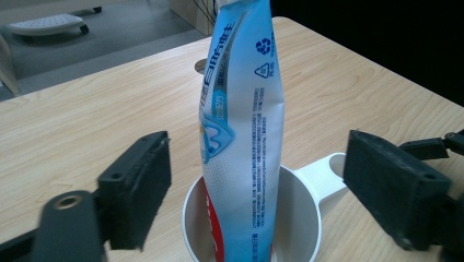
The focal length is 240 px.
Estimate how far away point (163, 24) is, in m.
1.834
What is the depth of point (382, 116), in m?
0.325
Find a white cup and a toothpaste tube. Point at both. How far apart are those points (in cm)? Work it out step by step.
White cup: at (306, 217), depth ≈ 14.2 cm
Toothpaste tube: at (244, 135), depth ≈ 11.6 cm
Gap in the image plane ≈ 6.3 cm
Depth gap = 14.2 − 11.6 = 2.6 cm
Total distance = √(gap in the image plane² + depth gap²) = √(6.3² + 2.6²) = 6.8 cm
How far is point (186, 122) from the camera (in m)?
0.306
